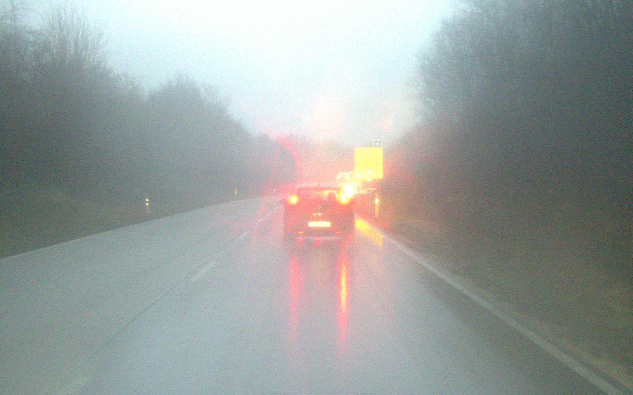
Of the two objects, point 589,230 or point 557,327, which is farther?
point 589,230

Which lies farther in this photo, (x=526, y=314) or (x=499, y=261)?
(x=499, y=261)

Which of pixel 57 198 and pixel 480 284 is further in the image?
pixel 57 198

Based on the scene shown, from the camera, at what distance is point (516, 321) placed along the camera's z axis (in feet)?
40.3

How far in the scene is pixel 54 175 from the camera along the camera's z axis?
4553cm

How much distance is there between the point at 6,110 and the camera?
4055cm

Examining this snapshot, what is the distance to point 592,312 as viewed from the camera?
12.6 metres

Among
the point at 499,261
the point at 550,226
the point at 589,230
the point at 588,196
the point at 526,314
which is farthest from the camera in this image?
the point at 550,226

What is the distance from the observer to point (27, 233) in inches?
1221

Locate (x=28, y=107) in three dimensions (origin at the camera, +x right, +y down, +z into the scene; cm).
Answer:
(-1045, -312, 4135)

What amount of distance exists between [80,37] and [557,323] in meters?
45.7

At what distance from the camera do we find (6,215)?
33560mm

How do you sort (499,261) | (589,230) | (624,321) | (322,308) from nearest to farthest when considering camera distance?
(624,321) → (499,261) → (322,308) → (589,230)

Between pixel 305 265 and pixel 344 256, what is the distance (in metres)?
0.90

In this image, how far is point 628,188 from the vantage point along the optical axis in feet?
92.0

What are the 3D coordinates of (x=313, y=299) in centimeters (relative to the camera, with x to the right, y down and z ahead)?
(-3, 235, 2516)

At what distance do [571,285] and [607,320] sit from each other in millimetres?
3447

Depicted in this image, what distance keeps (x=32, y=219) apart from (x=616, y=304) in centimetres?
2522

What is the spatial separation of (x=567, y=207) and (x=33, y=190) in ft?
62.7

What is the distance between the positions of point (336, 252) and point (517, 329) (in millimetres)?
13494

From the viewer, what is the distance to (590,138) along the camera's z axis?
42421 millimetres

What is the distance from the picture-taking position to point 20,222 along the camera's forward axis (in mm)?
33085

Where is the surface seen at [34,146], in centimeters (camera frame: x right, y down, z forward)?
(-1101, -184, 4438)
